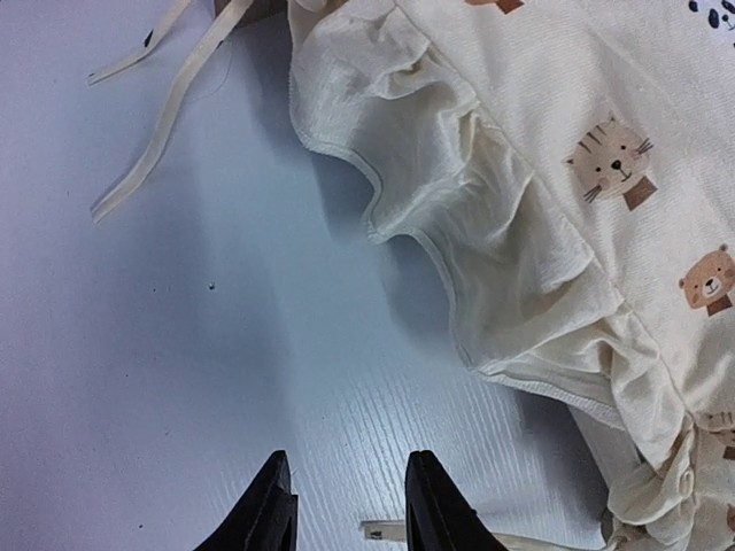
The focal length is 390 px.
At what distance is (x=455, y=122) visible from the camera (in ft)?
0.420

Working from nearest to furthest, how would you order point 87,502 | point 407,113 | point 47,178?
1. point 407,113
2. point 87,502
3. point 47,178

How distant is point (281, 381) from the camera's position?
0.210m

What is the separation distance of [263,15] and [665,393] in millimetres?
357

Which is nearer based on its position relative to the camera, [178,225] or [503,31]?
[503,31]

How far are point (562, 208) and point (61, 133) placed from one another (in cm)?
31.0

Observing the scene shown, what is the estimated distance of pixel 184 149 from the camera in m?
0.229

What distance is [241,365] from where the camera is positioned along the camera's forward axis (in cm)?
20.8

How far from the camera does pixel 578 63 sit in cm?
11.1

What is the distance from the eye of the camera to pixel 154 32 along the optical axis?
0.804 ft

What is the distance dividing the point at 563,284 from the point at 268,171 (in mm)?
180

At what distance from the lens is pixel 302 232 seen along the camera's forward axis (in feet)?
0.754

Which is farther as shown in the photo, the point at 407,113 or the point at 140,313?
the point at 140,313

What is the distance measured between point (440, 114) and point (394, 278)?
0.399 feet

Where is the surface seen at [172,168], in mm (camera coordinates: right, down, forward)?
(-117, -64, 225)

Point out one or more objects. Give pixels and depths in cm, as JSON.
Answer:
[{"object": "matte white table", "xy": [172, 344], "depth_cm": 20.3}]

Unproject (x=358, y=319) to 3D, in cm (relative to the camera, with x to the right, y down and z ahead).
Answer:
(0.1, 2.9, 22.4)

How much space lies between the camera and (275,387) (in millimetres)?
208
